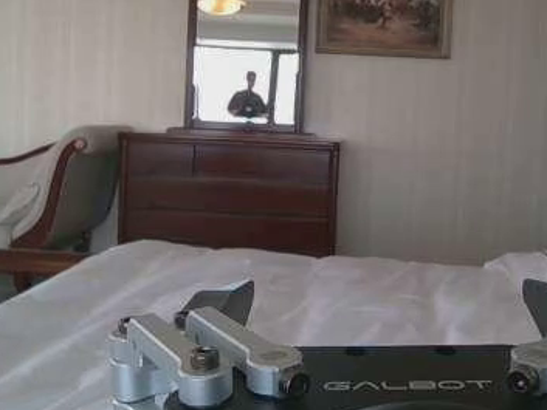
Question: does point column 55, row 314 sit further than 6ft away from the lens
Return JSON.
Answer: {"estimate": false}

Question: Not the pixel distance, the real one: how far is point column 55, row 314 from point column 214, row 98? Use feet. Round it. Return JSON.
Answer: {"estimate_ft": 8}

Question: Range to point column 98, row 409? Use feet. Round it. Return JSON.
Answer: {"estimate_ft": 3}

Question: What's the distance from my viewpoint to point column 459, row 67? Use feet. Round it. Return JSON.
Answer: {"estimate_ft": 11}

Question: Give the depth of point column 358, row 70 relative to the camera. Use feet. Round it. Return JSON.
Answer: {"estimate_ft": 12}

